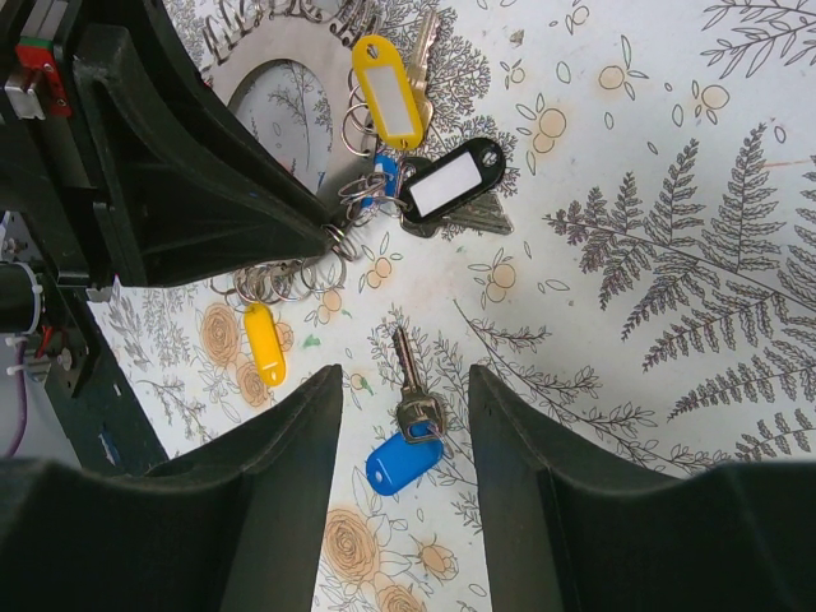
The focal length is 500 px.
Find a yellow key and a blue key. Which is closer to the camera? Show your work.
Yellow key: at (259, 324), depth ≈ 28.3 cm
Blue key: at (398, 462), depth ≈ 23.2 cm
Depths: 23.2 < 28.3
Answer: blue key
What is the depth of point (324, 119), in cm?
25.1
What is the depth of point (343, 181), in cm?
24.5
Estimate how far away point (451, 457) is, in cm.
22.0
